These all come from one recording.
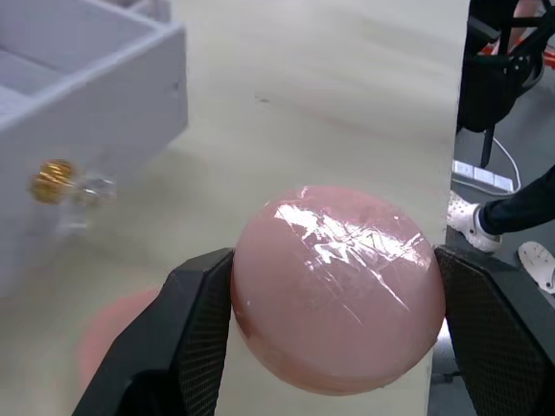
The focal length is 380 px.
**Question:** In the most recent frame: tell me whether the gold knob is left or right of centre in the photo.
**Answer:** left

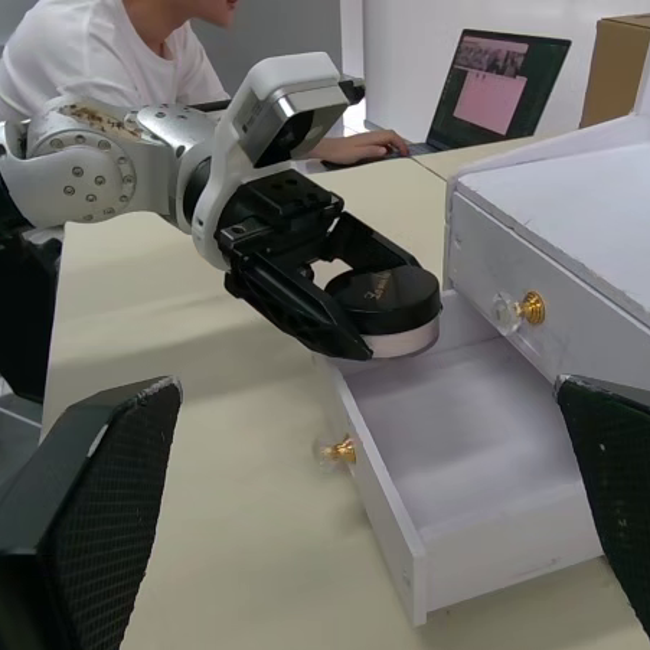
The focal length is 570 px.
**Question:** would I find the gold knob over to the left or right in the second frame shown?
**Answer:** right

